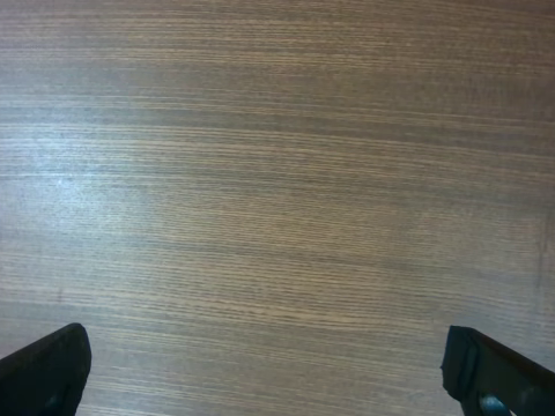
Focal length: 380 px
Guess how far point (103, 280) is from the lens.
=> 30.6 centimetres.
What's the z-distance of point (272, 163) from the camera?
=> 30.2 centimetres.
What's the depth of point (467, 257) in this frame?
=> 29.0 centimetres.
In this photo, does point (448, 255) lie less than 70 centimetres from the point the shot was taken from? True or false?
=> True.
camera to point (246, 328) distance pls
=> 29.7 centimetres.
Please tell me the depth of point (408, 132) as seen from the camera.
=> 29.7 centimetres.
Determine the distance from point (272, 163) to point (467, 257).
=> 16.9 centimetres.
